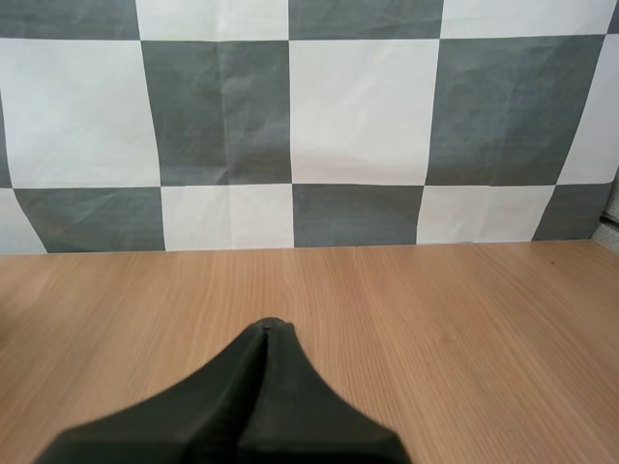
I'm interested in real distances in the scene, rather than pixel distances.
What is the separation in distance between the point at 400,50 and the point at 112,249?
0.394 m

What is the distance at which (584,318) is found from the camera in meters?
0.356

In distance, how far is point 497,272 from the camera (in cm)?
41.9

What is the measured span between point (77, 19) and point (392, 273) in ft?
1.364

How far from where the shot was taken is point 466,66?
0.388 meters

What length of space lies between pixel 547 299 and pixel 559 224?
142mm

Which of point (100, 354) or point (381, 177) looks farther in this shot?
point (381, 177)

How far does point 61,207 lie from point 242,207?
0.677ft

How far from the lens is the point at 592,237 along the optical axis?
1.596 ft

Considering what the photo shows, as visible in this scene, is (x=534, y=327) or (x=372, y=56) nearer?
(x=534, y=327)

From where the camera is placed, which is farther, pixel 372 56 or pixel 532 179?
pixel 532 179

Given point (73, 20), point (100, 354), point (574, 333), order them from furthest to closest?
1. point (73, 20)
2. point (574, 333)
3. point (100, 354)

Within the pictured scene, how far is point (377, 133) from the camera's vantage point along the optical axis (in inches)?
16.44

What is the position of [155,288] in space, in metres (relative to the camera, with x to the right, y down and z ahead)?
(-0.160, 0.055, 0.383)

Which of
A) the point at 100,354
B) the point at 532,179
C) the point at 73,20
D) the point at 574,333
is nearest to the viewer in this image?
the point at 100,354

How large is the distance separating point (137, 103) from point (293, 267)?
0.246 metres

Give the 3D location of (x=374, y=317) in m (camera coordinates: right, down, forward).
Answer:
(0.059, 0.077, 0.353)

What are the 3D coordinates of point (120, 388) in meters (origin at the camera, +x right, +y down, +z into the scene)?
(-0.143, 0.114, 0.278)

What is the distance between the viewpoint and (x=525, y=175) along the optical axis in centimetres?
43.5

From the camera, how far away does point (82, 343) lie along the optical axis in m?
0.314

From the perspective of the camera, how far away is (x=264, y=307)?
36.1 centimetres

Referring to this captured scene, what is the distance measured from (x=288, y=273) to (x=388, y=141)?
0.602ft

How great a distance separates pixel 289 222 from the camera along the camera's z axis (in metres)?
0.457
